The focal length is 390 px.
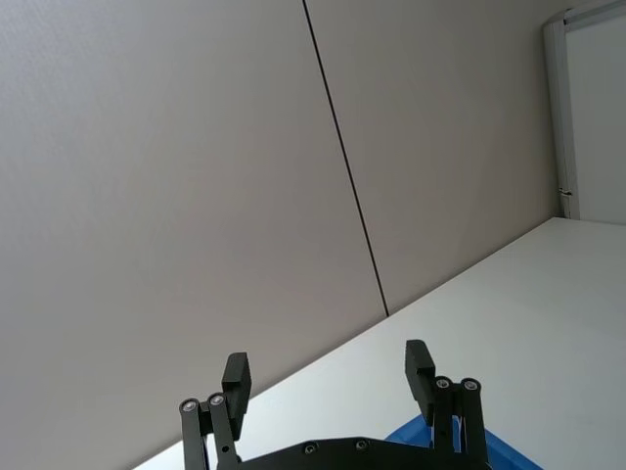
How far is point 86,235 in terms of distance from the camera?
40.4cm

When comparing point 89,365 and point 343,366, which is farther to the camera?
point 343,366

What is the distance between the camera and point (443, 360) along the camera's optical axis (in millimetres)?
478

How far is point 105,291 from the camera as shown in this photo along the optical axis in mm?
419

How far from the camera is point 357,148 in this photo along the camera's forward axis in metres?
0.54

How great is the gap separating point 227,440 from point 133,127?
365mm

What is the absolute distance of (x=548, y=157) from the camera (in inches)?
28.95

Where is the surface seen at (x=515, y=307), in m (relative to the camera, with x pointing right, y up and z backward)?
(0.282, -0.110, -0.536)

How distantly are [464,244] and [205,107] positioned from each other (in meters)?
0.48

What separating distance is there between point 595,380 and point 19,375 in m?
0.59

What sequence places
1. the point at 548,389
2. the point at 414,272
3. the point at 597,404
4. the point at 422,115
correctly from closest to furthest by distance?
1. the point at 597,404
2. the point at 548,389
3. the point at 422,115
4. the point at 414,272

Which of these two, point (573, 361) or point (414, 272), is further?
point (414, 272)

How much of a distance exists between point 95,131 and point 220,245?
0.18 metres

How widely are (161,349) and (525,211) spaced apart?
26.36 inches

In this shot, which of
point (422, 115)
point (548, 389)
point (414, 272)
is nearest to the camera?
point (548, 389)

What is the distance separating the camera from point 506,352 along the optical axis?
0.46 m

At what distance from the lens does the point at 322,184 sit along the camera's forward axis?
0.53 m

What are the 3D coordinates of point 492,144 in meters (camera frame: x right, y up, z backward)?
(0.307, 0.146, -0.662)

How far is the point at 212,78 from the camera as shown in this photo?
0.44m

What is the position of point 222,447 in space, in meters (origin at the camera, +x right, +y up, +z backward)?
(-0.034, -0.080, -0.140)

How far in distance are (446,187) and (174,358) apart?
0.48 m

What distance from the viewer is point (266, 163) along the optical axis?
485 millimetres

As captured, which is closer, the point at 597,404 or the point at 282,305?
the point at 597,404
